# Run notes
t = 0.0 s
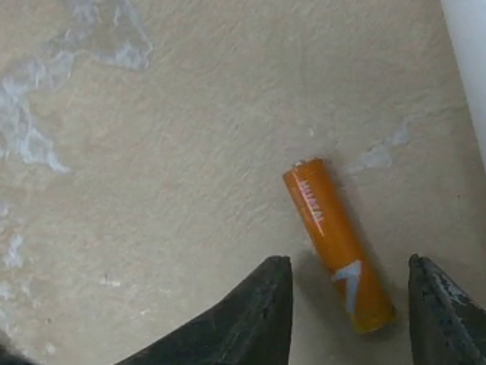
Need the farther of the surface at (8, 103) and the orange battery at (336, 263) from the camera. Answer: surface at (8, 103)
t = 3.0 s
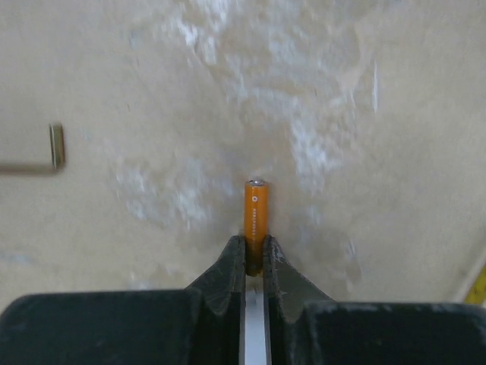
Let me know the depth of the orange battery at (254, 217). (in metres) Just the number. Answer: 0.137
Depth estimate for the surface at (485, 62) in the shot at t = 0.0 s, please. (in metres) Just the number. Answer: 0.121
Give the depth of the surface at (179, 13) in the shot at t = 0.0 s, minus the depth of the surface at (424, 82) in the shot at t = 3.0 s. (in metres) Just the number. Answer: 0.034
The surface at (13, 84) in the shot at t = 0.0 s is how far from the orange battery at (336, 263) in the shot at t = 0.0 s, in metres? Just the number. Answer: 0.101
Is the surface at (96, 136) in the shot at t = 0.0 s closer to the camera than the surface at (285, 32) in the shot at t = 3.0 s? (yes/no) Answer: no
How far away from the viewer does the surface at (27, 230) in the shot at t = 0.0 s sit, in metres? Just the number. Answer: 0.184
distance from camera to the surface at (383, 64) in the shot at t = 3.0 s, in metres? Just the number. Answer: 0.132
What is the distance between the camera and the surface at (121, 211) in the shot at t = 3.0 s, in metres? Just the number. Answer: 0.153
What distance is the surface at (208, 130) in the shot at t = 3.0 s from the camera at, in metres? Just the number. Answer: 0.142
